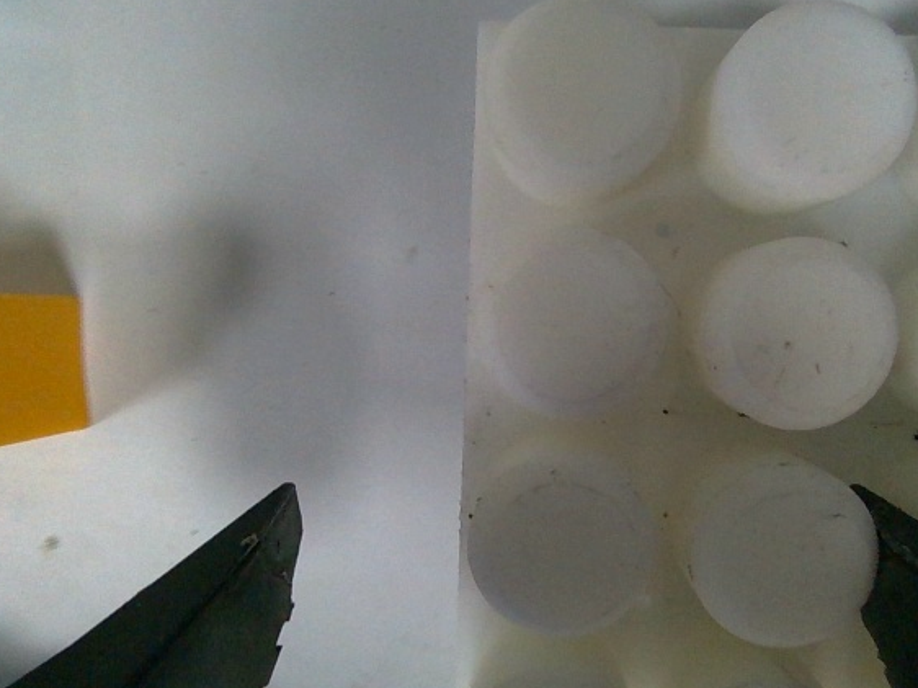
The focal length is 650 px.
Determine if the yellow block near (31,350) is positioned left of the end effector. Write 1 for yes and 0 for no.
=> 1
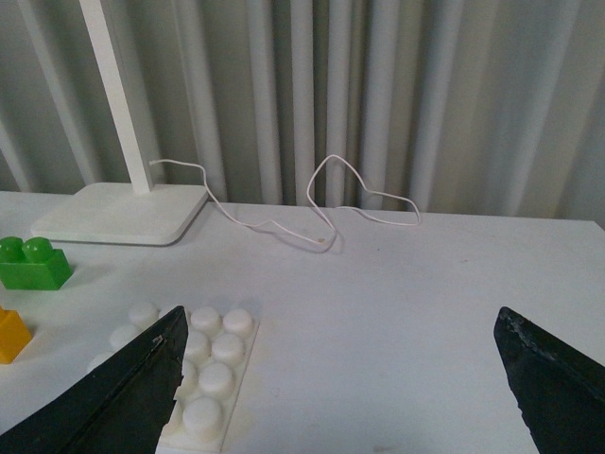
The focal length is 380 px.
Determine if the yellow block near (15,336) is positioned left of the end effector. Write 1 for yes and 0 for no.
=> 1
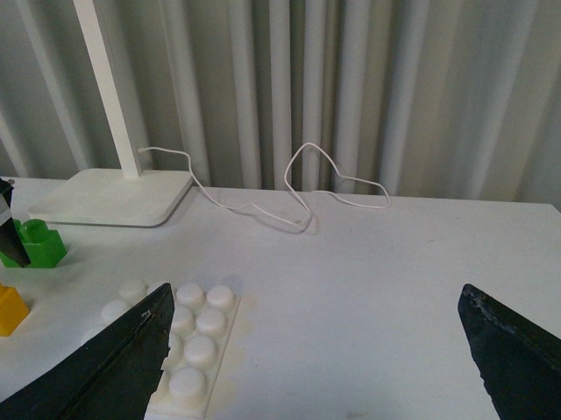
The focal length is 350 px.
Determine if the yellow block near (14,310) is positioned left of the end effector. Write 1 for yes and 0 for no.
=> 1
